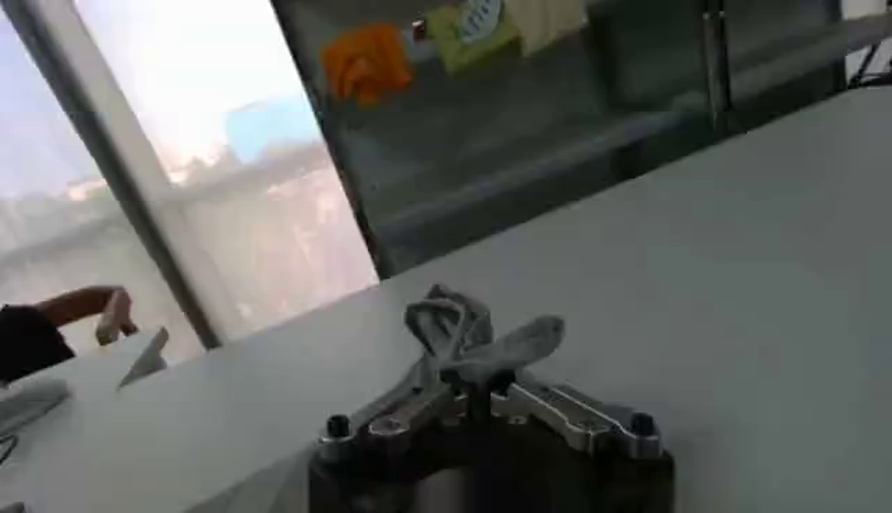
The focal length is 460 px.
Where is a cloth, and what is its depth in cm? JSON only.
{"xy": [364, 59], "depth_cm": 101.5}
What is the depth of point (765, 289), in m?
0.348
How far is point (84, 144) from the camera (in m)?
1.458
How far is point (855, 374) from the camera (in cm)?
25.5
